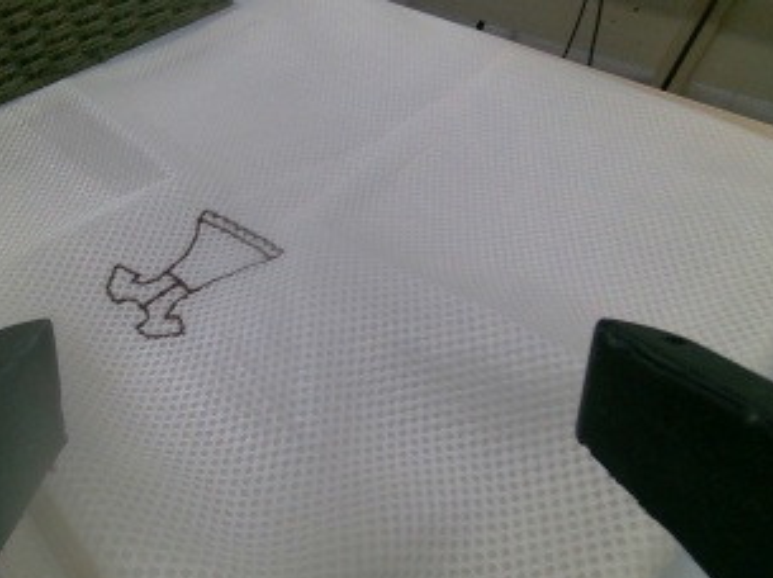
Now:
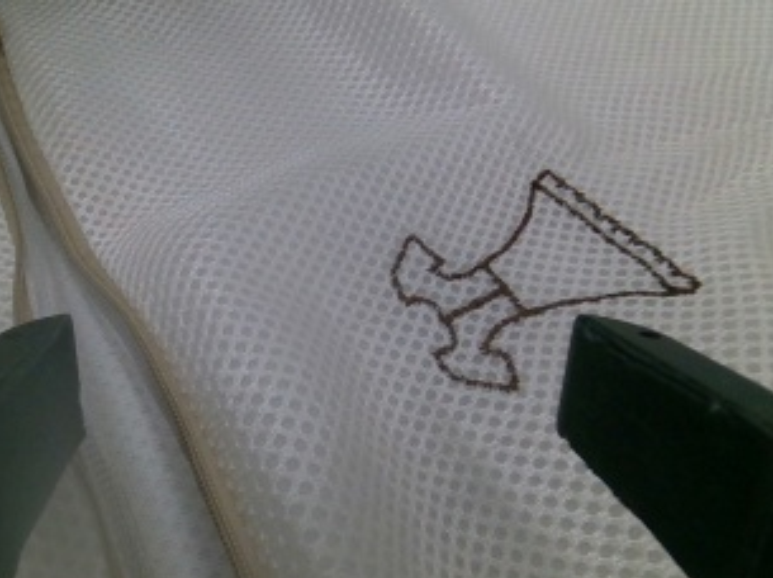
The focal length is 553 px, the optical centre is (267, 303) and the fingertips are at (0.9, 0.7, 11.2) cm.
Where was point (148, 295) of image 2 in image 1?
out of view
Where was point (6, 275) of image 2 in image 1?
out of view
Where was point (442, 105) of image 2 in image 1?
[140, 185]
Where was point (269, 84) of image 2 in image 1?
[30, 196]
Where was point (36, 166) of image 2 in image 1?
out of view
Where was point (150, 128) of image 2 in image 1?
out of view
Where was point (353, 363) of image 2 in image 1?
[80, 340]
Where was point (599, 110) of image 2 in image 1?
[238, 169]
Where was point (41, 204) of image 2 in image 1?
out of view
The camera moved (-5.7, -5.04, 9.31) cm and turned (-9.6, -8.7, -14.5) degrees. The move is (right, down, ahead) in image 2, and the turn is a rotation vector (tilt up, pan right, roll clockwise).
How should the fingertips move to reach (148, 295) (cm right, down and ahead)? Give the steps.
Same point in image 1: out of view, so can't triangulate
Depth ≈ 14.2 cm
Right of the camera = (x - centre x) * depth / focal length = (148 - 267) * 14.2 / 553 = -3.1 cm
Down from the camera = (y - centre y) * depth / focal length = (295 - 303) * 14.2 / 553 = -0.2 cm
From the fingertips = (right, down, depth) - fingertips = (-3.1, -0.2, 14.2) - (0.9, 0.7, 11.2) = (-4.0, -0.9, 3.0) cm
If I closed now, would that point be between the fingertips? no
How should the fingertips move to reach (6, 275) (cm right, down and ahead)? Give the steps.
Same point in image 1: out of view, so can't triangulate
Depth ≈ 14.4 cm
Right of the camera = (x - centre x) * depth / focal length = (6 - 267) * 14.4 / 553 = -6.8 cm
Down from the camera = (y - centre y) * depth / focal length = (275 - 303) * 14.4 / 553 = -0.7 cm
From the fingertips = (right, down, depth) - fingertips = (-6.8, -0.7, 14.4) - (0.9, 0.7, 11.2) = (-7.7, -1.4, 3.2) cm
If I closed now, would that point be between the fingertips? no
